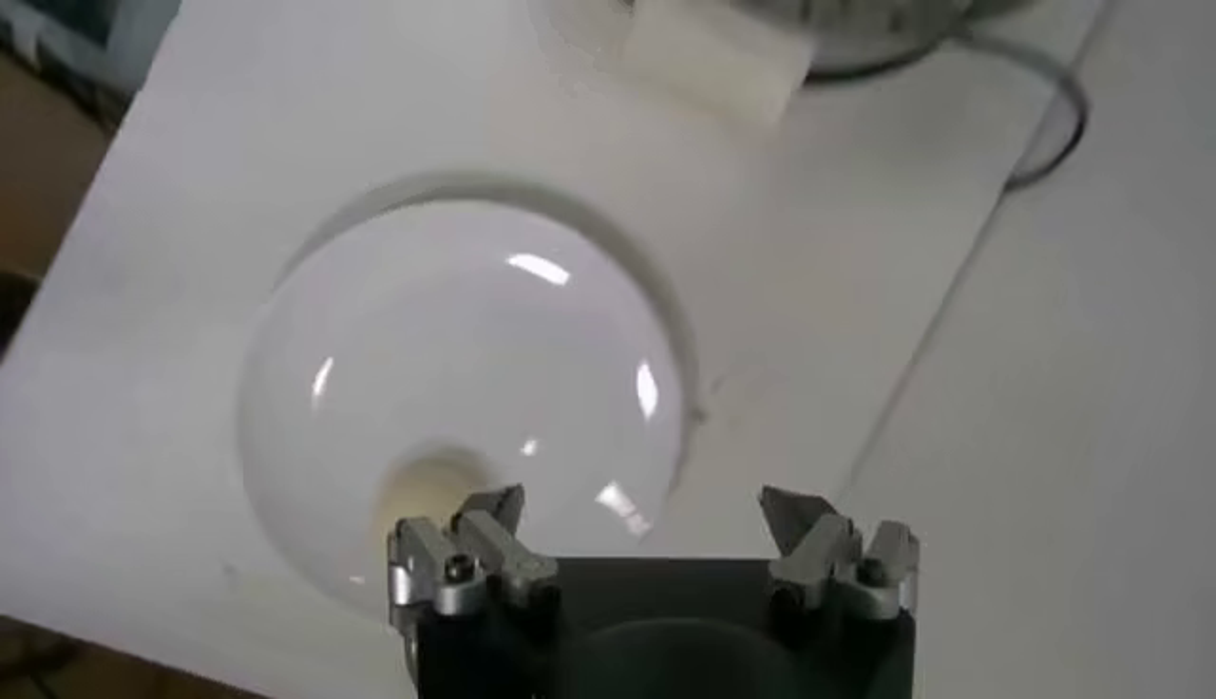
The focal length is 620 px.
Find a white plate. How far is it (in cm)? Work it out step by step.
Position in the image: (462, 339)
Opposite edges: (242, 454), (665, 337)
Size in pixels = sqrt((665 - 242)^2 + (454 - 337)^2) = 439 px
Actual size: about 30.9 cm
Distance = focal length * actual size / size in pixels = 620 * 30.9 / 439 = 43.6 cm
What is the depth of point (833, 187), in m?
0.488
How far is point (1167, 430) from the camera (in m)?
0.595
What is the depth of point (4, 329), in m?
0.440
